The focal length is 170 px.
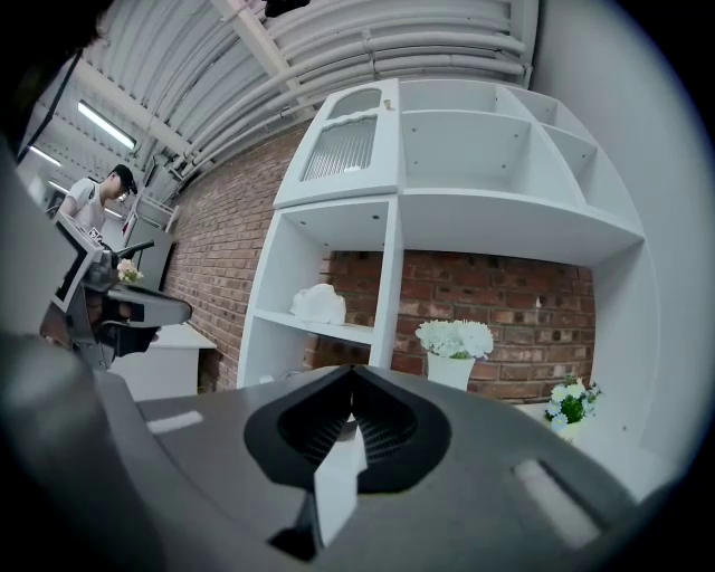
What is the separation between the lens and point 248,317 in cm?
32.2

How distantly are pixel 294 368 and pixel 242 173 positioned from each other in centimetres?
156.8

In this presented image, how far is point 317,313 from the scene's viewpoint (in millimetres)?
282

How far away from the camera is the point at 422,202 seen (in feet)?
0.944

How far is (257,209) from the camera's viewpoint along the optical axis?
2.945ft

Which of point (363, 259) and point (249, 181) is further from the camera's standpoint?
point (249, 181)

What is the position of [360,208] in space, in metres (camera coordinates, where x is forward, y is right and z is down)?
(0.314, 0.008, -0.146)

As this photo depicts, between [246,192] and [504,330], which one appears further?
[246,192]

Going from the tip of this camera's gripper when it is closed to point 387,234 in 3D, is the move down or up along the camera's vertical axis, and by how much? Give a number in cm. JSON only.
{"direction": "up", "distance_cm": 13.2}

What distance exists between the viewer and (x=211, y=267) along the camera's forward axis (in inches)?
36.58

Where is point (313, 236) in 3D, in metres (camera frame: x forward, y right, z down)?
(0.464, -0.122, -0.133)

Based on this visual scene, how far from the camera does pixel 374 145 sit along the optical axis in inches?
12.20

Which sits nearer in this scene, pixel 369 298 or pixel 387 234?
pixel 387 234

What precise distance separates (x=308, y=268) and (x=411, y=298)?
1.099 feet

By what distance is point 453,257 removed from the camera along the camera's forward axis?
0.511 meters

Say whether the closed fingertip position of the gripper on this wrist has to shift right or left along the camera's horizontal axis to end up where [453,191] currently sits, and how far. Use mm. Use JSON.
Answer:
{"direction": "right", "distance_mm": 176}

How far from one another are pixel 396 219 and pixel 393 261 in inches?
2.88

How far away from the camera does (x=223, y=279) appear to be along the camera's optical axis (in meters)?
0.847

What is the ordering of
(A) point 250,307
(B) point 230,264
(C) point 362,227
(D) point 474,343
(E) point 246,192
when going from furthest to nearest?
(E) point 246,192, (B) point 230,264, (C) point 362,227, (A) point 250,307, (D) point 474,343

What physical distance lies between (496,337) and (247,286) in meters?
1.050

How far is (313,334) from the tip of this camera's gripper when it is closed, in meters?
0.526

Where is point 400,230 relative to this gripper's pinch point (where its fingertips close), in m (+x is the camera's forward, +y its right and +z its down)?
(0.237, 0.101, -0.164)

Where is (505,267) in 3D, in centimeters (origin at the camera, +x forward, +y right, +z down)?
(44.9, 49.3, -5.0)

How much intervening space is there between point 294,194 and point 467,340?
16.92 inches

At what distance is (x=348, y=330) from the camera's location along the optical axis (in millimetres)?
251

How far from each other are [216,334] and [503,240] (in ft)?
4.264

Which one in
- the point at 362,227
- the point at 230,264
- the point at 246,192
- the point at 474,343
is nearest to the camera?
the point at 474,343
